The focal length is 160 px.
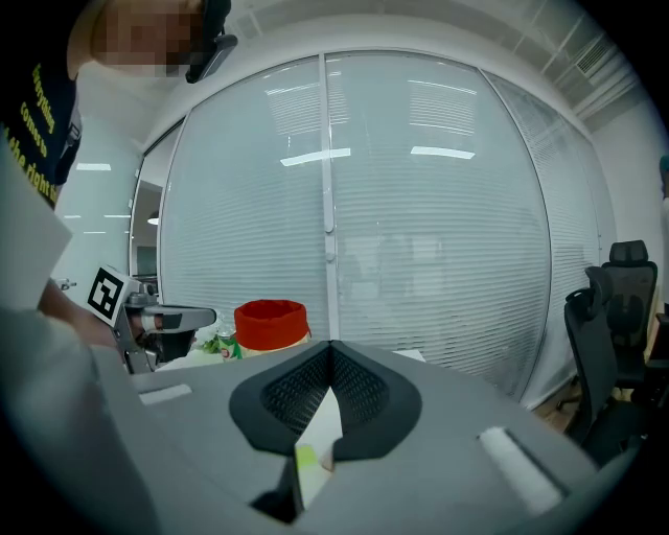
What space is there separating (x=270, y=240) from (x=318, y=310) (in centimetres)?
31.8

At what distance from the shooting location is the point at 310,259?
54.6 cm

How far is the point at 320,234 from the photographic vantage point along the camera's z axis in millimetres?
539

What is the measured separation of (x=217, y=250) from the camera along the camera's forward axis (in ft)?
2.009

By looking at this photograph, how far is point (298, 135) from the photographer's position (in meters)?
0.547

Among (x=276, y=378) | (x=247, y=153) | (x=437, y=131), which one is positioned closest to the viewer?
(x=276, y=378)

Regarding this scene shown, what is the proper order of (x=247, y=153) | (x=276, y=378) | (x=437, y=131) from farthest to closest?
(x=247, y=153) → (x=437, y=131) → (x=276, y=378)

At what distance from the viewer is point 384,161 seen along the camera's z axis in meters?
0.495

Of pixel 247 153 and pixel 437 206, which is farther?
pixel 247 153

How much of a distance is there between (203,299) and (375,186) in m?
0.915

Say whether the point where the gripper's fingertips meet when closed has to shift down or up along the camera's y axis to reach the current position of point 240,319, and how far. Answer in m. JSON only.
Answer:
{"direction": "down", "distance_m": 0.068}

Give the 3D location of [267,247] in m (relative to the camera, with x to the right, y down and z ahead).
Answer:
(-0.256, -0.062, 0.573)

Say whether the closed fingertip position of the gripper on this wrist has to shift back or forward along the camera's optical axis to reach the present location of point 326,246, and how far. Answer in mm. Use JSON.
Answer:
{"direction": "forward", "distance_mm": 417}

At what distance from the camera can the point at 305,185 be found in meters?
0.545

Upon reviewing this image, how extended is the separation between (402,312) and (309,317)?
1.078 ft

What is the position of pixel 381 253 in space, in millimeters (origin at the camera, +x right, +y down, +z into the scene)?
(155, -33, 505)

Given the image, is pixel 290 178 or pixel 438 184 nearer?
pixel 438 184

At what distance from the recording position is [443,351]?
47.3 centimetres

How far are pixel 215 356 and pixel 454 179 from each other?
1062 millimetres

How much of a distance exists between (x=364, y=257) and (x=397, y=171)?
332 millimetres

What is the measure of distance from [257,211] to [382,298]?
0.574 m

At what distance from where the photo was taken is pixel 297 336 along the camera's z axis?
33.2cm

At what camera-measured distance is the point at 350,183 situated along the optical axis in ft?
1.689

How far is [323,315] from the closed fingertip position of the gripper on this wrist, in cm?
45.8

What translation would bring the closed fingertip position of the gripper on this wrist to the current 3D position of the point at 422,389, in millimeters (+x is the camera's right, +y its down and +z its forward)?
(41, -4, -61)

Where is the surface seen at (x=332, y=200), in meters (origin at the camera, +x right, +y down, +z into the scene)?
(-0.003, -0.219, 0.521)

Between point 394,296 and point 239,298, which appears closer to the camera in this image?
point 394,296
